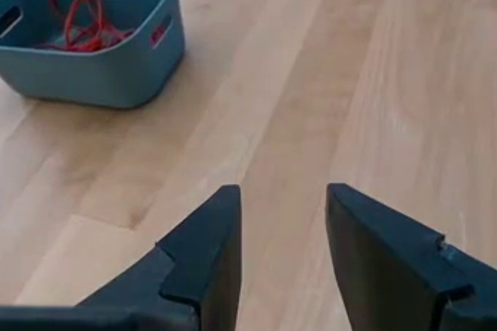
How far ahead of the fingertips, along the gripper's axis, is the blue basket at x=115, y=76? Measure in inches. Approximately 8.0 in.
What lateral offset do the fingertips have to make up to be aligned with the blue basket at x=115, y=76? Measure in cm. 9.0 cm left.
